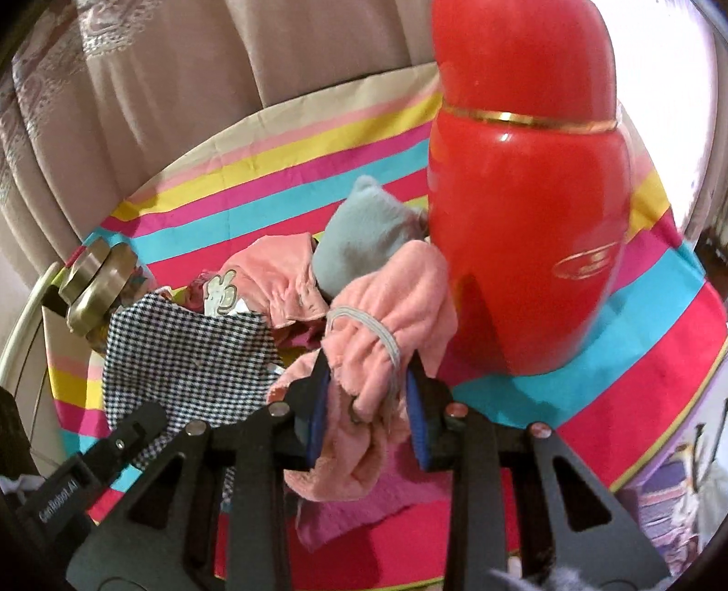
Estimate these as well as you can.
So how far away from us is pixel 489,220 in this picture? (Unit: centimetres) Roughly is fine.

11 cm or so.

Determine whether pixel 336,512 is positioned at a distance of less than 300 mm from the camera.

Yes.

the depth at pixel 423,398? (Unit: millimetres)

Approximately 85 mm.

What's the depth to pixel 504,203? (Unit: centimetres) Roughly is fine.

It's 10 cm away.

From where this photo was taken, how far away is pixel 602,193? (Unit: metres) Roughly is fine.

It's roughly 0.08 m from the lens.

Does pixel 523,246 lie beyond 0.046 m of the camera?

Yes.

